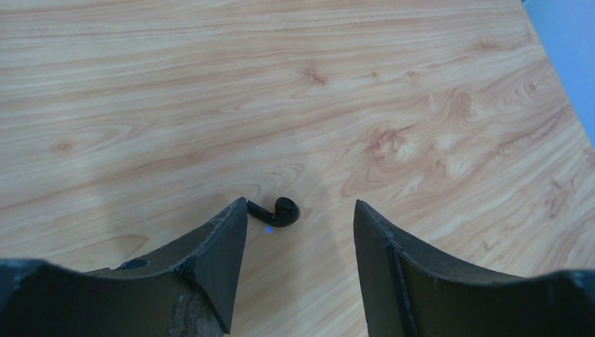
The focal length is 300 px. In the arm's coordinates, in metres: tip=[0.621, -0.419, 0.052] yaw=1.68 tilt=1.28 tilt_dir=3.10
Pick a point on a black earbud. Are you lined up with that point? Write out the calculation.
Black earbud: at (285, 215)
Where the gripper would land if it went straight down: (283, 214)
Error right in the image ≈ 0.002 m
Error up in the image ≈ 0.000 m
Image right, in the arm's axes = (cos(yaw), sin(yaw)) = (cos(1.68), sin(1.68)) = (-0.109, 0.994)
Image up, in the arm's axes = (-sin(yaw), cos(yaw)) = (-0.994, -0.109)
Move = error right × image right + error up × image up = 0.002 × (-0.109, 0.994) + 0.000 × (-0.994, -0.109) = (0.000, 0.002) m
New position = tip + move = (0.621, -0.419) + (0.000, 0.002) = (0.621, -0.417) m
Distance to move = √(0.000² + 0.002²) = 0.002 m
Lined up (within 0.02 m)? 0.002 < 0.02, so yes
